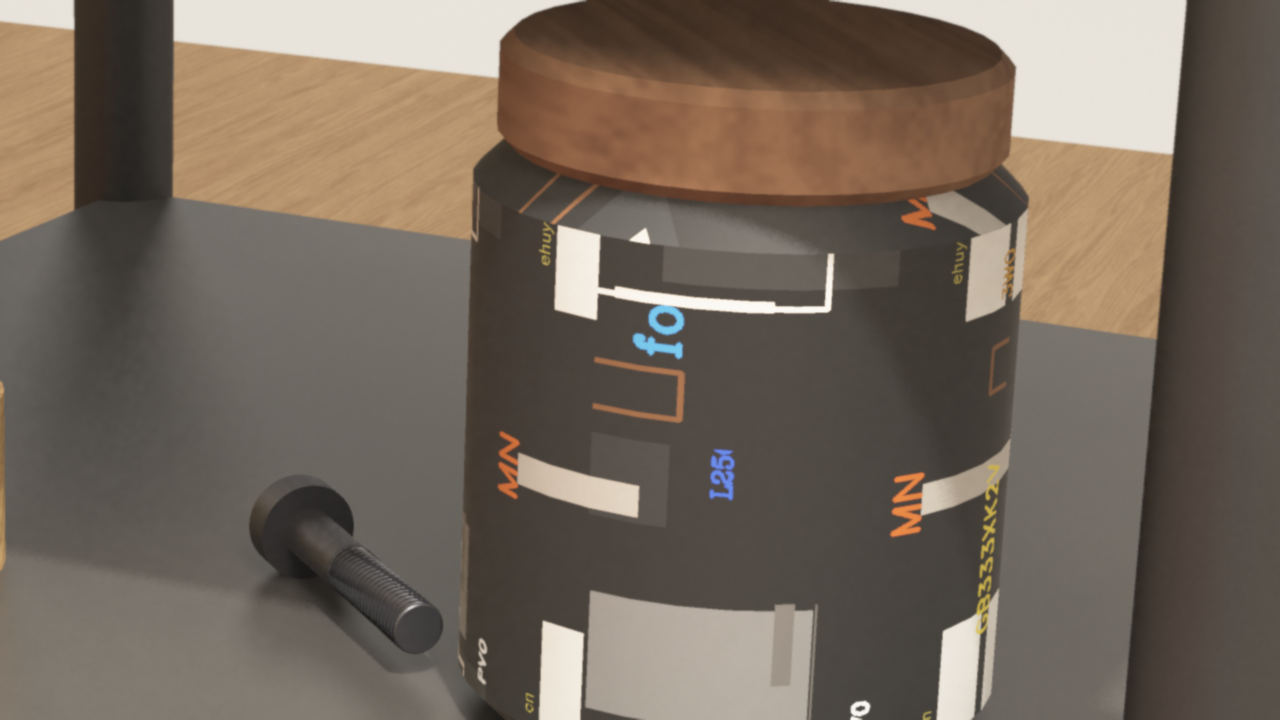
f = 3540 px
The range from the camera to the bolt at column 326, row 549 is five hundred thirty-three millimetres.
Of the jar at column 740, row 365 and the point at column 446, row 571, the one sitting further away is the point at column 446, row 571.
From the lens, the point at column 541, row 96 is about four hundred sixty-three millimetres away.
